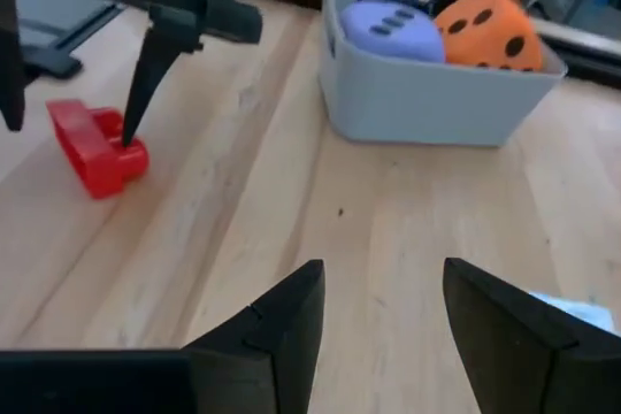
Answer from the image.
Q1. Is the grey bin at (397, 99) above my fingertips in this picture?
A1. yes

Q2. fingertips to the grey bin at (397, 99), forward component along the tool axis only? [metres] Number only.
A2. 0.202

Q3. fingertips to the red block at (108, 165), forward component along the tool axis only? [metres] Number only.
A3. 0.117

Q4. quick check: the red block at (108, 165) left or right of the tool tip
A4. left

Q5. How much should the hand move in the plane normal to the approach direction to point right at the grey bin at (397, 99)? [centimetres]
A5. 2.8 to the right / 3.4 up

